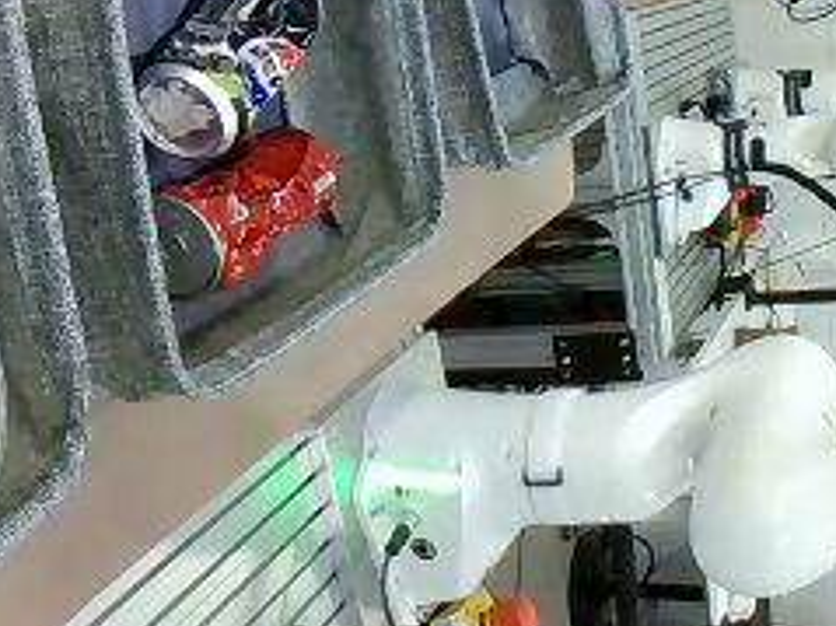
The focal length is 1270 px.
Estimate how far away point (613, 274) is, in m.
2.334
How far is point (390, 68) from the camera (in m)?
0.681
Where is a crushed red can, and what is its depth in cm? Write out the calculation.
Position in the image: (232, 208)
Endpoints: (220, 169), (268, 254)
Size in the image = sqrt((268 - 220)^2 + (254 - 169)^2) = 98 px
Physical size ≈ 4.6 cm
Depth = focal length * physical size / size in the image = 1270 * 4.6 / 98 = 59.6 cm
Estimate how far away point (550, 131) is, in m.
0.900
